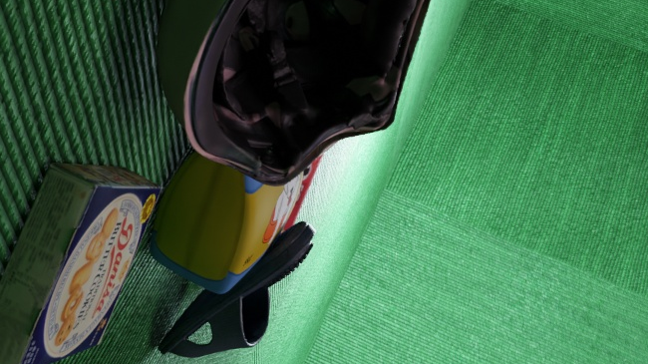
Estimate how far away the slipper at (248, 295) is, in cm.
103.7
